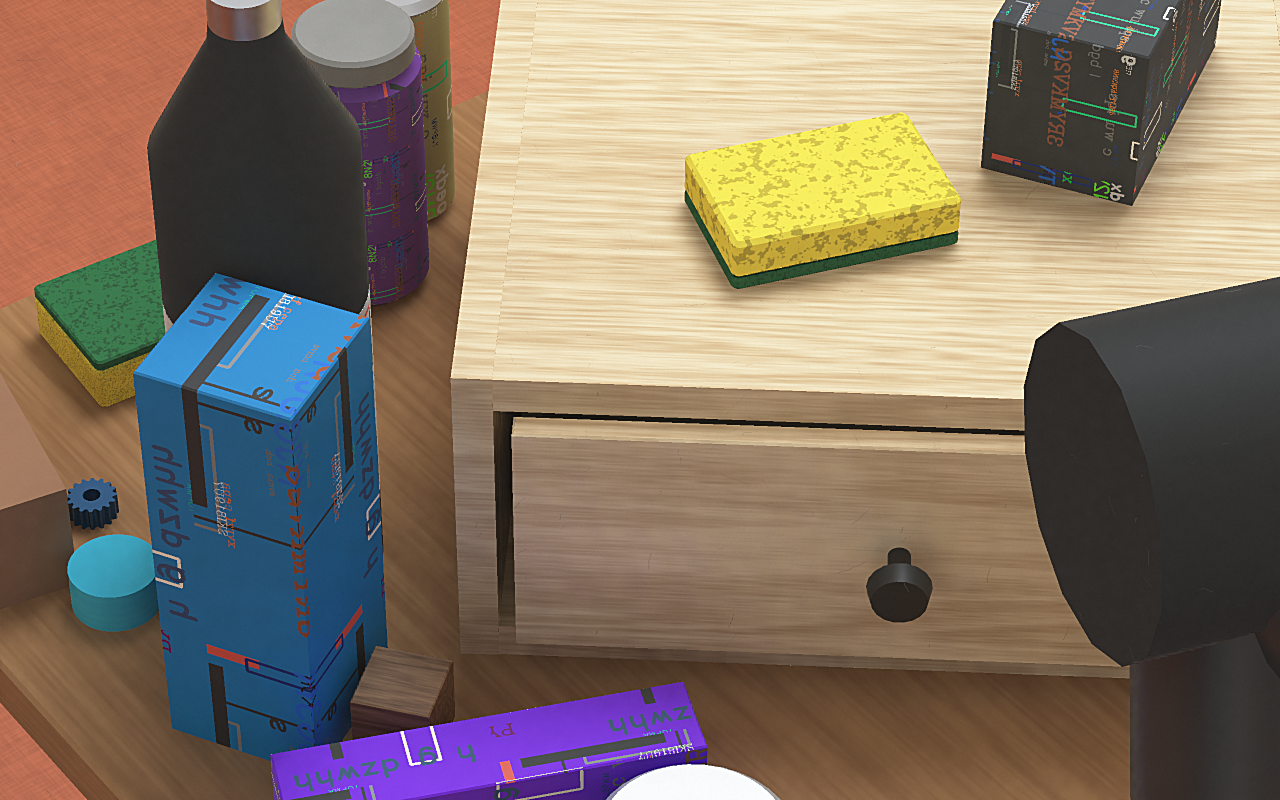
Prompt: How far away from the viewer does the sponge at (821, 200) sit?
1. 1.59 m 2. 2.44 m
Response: 1.

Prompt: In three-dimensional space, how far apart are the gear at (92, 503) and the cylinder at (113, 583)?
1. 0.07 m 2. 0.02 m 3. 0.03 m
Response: 1.

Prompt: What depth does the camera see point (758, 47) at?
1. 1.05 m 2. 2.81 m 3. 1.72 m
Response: 3.

